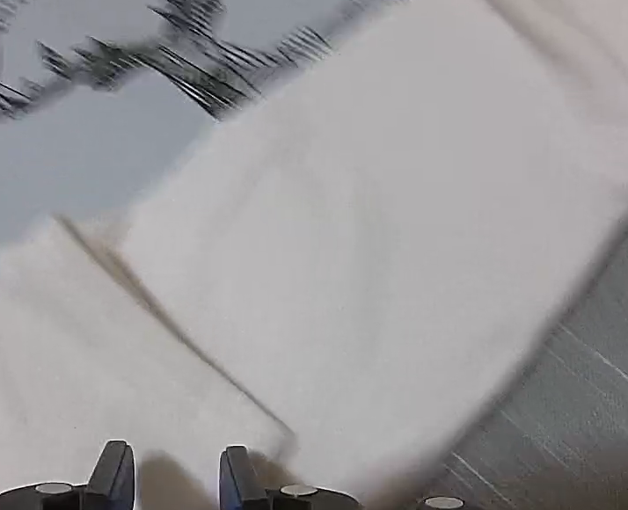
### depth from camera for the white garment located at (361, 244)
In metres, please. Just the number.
0.208

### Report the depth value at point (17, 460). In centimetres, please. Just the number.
16.5

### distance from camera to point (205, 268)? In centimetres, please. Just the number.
21.7

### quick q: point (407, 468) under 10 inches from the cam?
Yes.

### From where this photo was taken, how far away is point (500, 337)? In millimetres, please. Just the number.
181

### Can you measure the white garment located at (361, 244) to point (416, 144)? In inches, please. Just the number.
1.8

